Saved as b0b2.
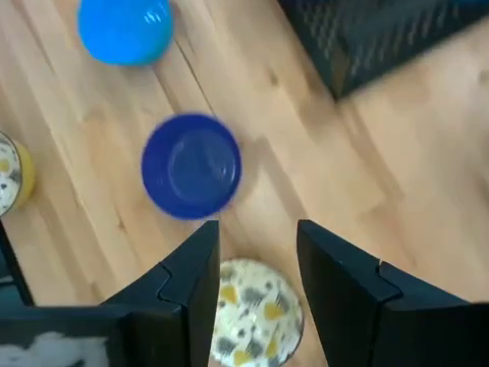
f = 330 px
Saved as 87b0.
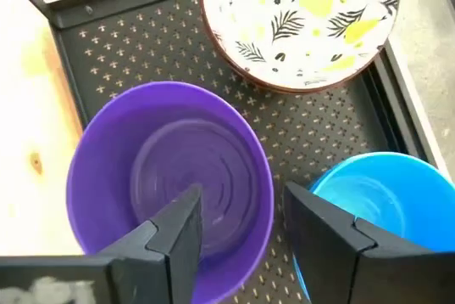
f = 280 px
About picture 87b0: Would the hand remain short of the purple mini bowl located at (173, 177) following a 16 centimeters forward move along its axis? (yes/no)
No.
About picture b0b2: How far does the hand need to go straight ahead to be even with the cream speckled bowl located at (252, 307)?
21.2 centimeters.
